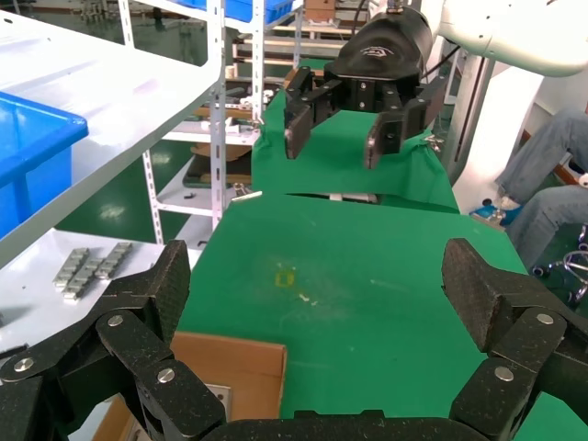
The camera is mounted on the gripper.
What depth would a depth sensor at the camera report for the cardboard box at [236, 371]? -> 20.5 in
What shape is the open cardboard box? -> It looks rectangular.
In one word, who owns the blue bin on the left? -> Unknown
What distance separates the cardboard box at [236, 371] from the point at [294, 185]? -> 37.3 in
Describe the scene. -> A black gripper is in the foreground over a green work surface, with an open cardboard box beneath it. Another dark gripper on a white robot arm hangs at the top. White shelves with blue bins stand on the left, and a seated person's legs are visible on the right.
